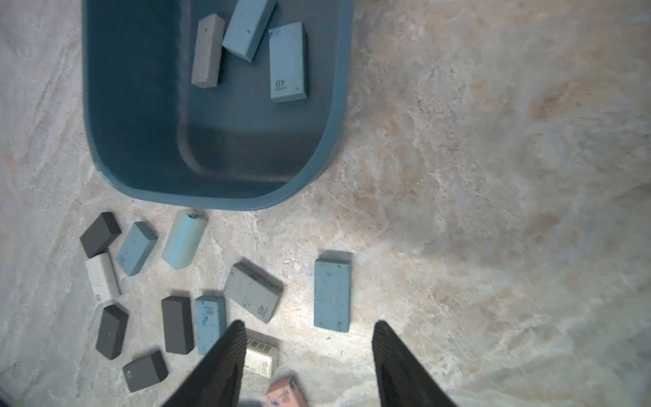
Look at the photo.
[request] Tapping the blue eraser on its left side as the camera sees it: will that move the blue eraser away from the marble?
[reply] No.
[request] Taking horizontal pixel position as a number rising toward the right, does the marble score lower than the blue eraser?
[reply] No.
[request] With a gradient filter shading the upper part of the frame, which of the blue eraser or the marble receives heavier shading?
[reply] The marble.
